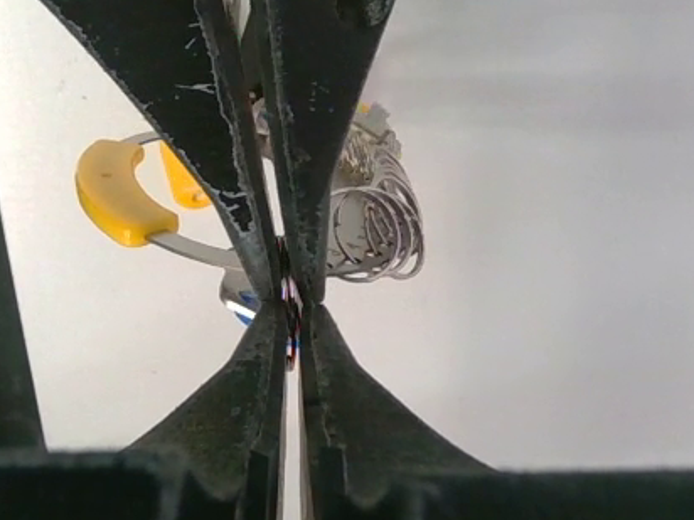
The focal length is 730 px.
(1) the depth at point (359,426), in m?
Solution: It's 0.085 m away.
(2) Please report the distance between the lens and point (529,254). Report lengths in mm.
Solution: Maybe 386 mm.
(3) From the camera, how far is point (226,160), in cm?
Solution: Around 11.1 cm.
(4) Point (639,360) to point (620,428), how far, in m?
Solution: About 0.049 m, straight-line.
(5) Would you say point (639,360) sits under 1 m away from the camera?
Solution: Yes
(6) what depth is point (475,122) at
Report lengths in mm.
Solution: Its depth is about 347 mm.
